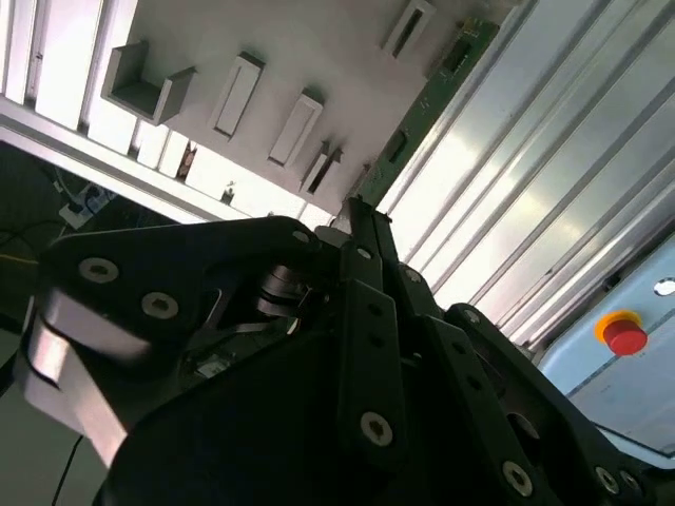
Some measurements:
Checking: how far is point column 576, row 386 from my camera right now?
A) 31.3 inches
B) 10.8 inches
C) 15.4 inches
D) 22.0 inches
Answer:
C
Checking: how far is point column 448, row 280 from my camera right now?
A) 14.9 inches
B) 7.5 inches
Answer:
A
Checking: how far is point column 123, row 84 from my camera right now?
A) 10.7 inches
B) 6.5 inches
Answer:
A
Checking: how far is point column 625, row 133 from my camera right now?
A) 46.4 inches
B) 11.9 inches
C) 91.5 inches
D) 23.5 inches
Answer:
B
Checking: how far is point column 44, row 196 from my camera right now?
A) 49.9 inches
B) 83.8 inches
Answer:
A
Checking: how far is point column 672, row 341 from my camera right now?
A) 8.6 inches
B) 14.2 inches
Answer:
B
